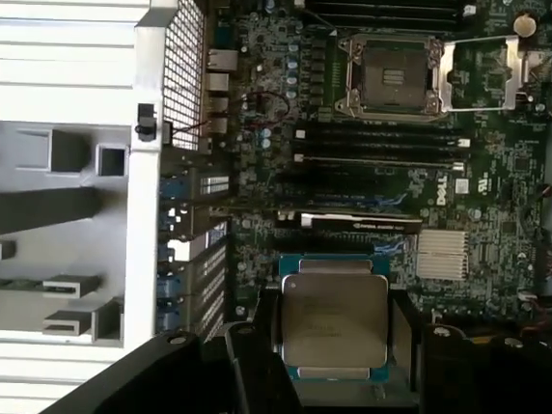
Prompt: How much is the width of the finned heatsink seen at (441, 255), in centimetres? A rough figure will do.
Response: 4 centimetres.

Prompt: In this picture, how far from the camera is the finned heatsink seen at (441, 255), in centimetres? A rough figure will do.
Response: 35 centimetres.

